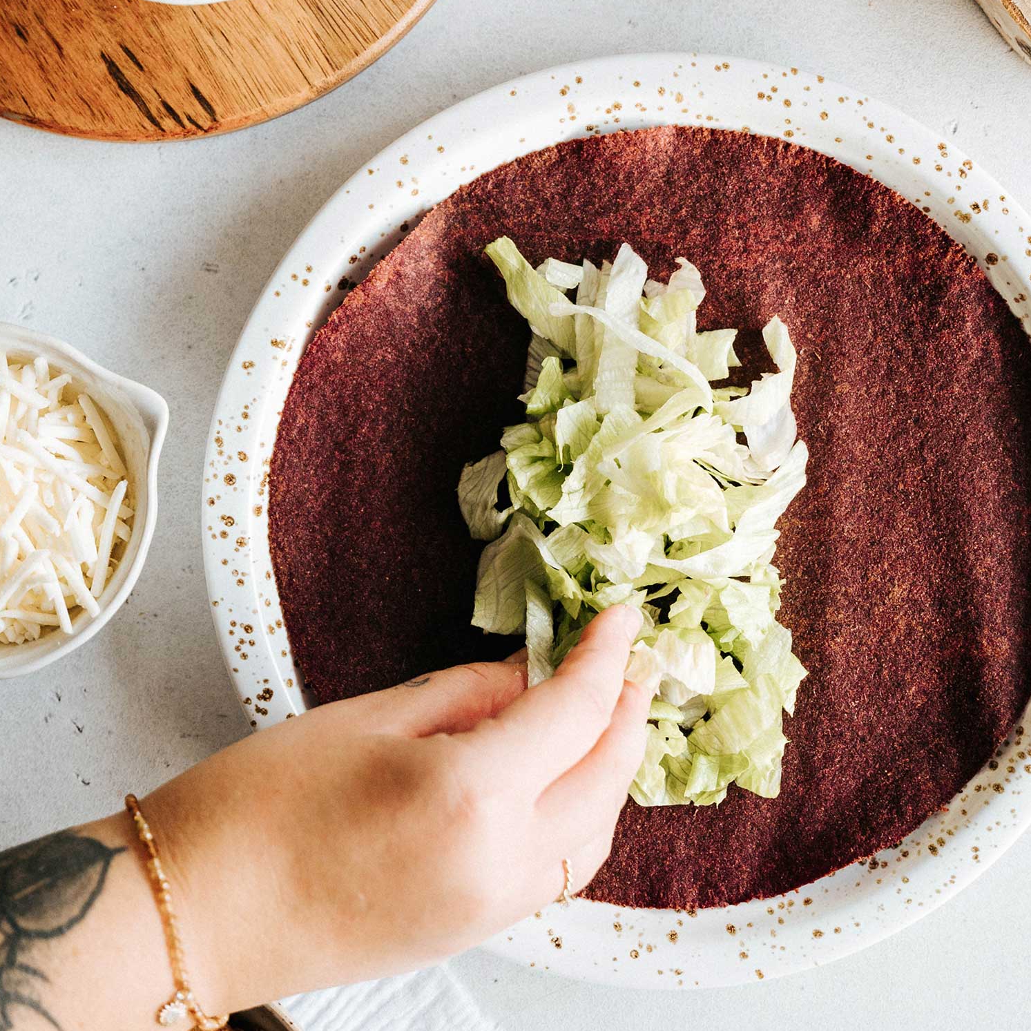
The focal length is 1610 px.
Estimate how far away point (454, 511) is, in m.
0.49
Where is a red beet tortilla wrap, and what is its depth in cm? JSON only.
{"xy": [853, 546], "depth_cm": 49.8}
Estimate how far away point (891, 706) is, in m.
0.50
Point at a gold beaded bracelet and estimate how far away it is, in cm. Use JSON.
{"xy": [172, 933], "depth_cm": 38.5}
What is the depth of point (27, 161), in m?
0.50
